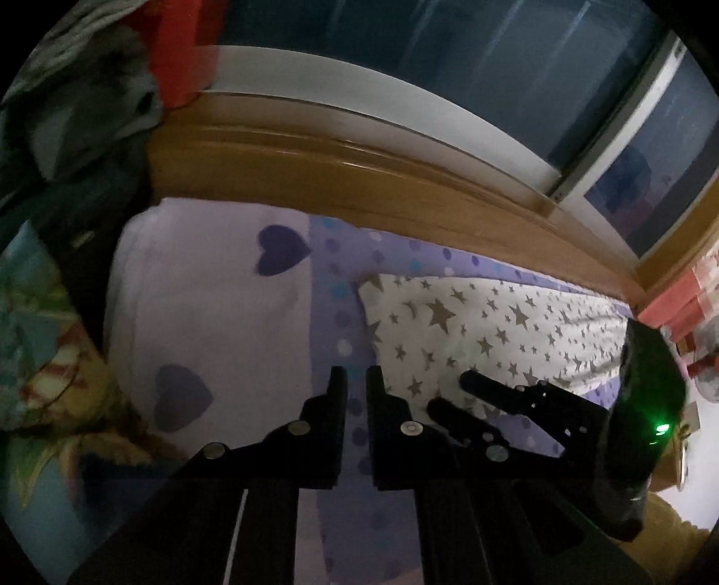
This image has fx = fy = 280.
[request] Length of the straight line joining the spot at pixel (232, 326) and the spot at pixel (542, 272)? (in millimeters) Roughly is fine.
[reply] Approx. 395 millimeters.
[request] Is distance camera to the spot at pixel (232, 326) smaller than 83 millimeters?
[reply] No.
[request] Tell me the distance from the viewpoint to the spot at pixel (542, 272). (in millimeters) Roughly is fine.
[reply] Approx. 336 millimeters.
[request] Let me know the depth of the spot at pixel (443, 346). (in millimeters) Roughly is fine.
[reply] Approx. 199 millimeters.
